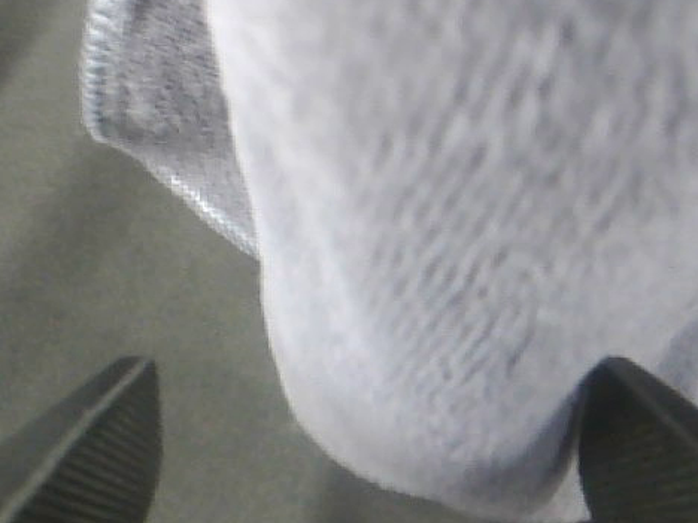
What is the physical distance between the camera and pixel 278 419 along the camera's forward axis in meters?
0.20

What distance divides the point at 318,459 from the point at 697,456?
4.61 inches

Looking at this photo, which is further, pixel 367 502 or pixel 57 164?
pixel 57 164

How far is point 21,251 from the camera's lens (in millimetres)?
231

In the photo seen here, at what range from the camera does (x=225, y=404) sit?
0.20 m

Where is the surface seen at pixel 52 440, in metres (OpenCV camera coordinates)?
(-0.035, 0.021, 0.091)

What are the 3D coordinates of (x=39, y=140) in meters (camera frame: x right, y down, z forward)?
(-0.103, -0.041, 0.252)

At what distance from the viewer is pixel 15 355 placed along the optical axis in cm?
21.3

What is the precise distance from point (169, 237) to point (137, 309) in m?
0.02

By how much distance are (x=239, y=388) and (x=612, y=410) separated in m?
0.12

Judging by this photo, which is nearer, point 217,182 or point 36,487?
point 36,487

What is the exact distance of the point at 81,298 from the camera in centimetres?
22.0

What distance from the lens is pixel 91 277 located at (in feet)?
0.73

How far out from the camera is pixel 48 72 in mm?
268

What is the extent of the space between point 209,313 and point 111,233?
0.04 metres

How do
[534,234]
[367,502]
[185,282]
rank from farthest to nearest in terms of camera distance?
[185,282], [367,502], [534,234]

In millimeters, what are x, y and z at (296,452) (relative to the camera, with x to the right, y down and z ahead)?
(-13, 48, 192)

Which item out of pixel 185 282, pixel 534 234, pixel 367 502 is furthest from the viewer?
pixel 185 282

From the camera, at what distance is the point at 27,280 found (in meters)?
0.23

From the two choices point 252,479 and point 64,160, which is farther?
point 64,160

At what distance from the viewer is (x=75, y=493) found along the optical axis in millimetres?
90

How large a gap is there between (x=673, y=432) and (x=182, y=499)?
5.17 inches

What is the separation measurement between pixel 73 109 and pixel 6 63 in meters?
0.04
